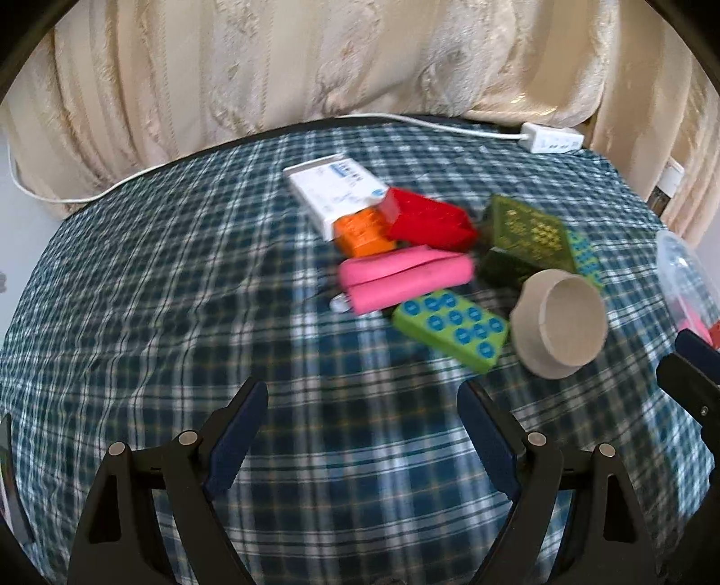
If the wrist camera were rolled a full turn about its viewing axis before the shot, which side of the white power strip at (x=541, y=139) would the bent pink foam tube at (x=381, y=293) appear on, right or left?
left
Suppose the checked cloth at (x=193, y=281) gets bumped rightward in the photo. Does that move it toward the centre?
yes
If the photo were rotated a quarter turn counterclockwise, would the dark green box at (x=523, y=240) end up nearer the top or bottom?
top
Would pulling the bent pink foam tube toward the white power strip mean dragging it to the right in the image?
yes
